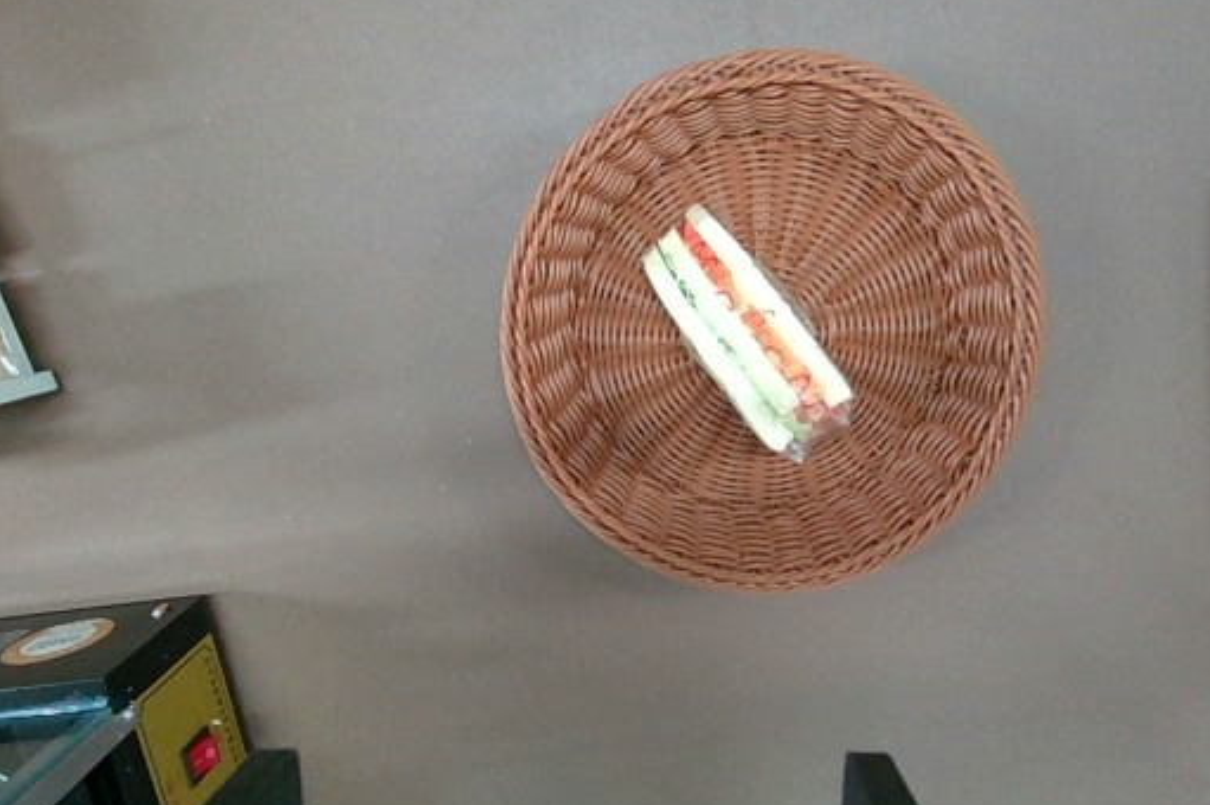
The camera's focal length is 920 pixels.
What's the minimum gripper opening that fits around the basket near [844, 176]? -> It measures about 0.289 m.
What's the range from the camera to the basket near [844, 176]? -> The basket near [844, 176] sits about 0.513 m away.
